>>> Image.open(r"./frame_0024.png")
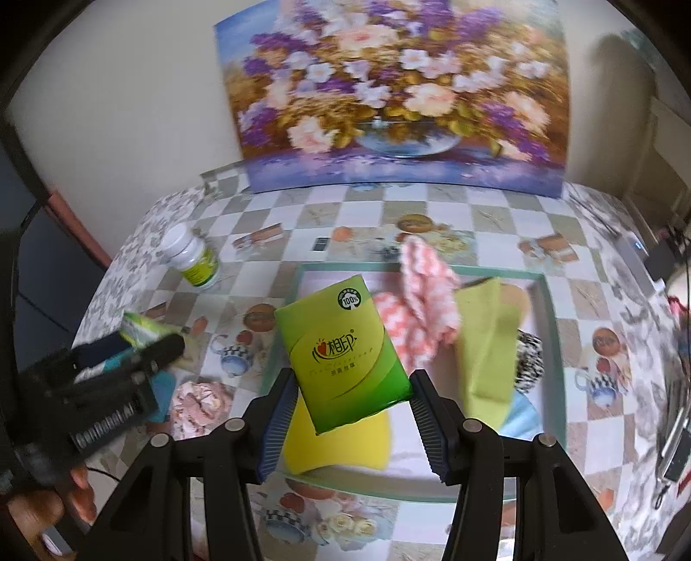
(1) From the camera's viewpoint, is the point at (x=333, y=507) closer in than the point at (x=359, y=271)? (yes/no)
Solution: yes
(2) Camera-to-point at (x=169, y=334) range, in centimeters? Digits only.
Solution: 14.5
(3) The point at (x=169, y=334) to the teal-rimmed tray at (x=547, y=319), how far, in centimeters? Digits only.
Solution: 34.0
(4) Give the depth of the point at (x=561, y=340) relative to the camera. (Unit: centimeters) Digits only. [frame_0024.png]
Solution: 22.5
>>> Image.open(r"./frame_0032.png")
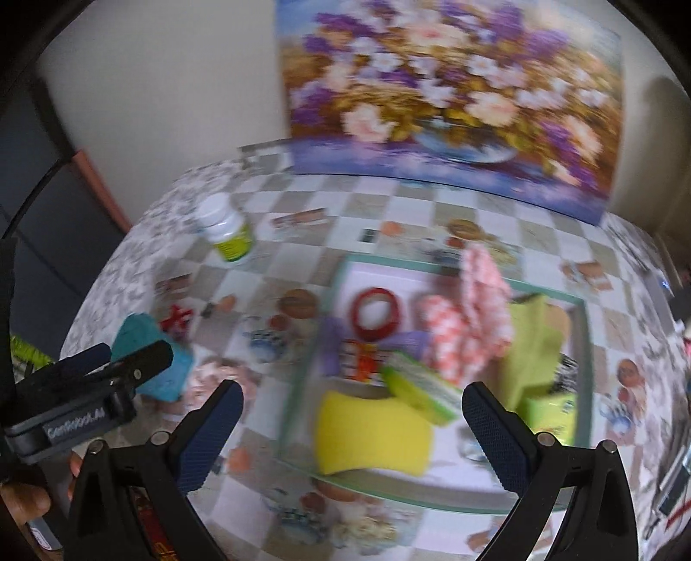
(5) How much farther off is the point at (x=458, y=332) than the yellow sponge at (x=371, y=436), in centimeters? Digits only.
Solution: 3.4
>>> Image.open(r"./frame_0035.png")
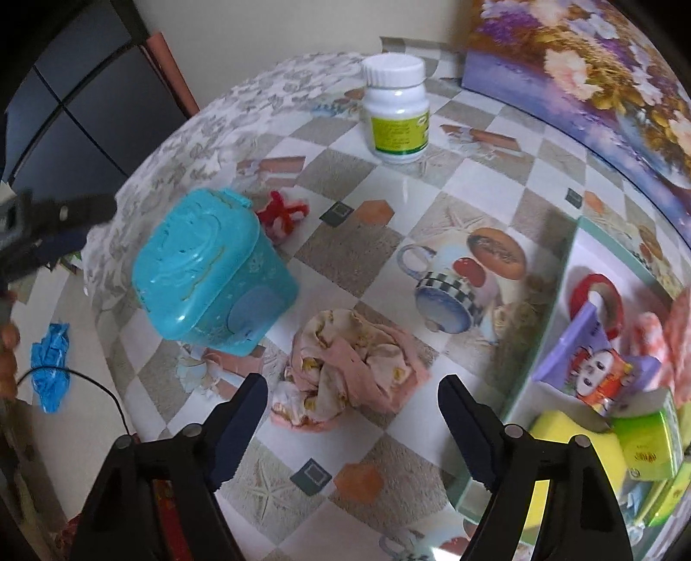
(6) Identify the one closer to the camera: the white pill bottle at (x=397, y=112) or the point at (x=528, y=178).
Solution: white pill bottle at (x=397, y=112)
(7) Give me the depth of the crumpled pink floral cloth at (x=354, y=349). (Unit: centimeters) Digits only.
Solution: 14.8
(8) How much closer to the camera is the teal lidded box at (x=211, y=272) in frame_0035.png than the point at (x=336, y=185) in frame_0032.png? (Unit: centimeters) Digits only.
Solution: 31.4
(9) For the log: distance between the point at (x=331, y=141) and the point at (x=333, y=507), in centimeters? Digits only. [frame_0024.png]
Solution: 49.3
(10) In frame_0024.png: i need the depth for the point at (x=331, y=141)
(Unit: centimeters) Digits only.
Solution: 37.7
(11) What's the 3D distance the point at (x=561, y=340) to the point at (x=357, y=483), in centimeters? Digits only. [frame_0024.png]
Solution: 26.1
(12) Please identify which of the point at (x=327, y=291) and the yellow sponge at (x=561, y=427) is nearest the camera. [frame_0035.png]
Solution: yellow sponge at (x=561, y=427)
